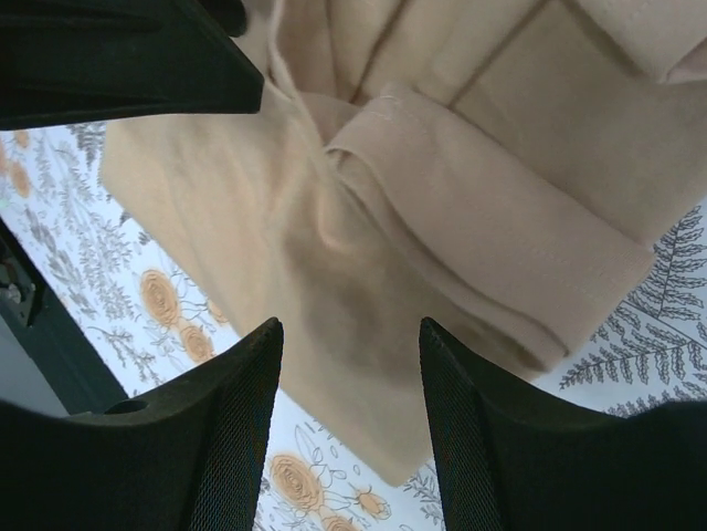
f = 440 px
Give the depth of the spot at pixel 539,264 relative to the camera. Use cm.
13.0 centimeters
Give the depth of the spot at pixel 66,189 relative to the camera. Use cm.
31.1 centimeters
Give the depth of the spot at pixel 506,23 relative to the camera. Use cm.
12.7 centimeters
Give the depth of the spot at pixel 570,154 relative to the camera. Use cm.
13.3 centimeters
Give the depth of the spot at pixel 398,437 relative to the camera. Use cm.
16.9 centimeters
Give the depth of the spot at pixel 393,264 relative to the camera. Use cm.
15.4 centimeters
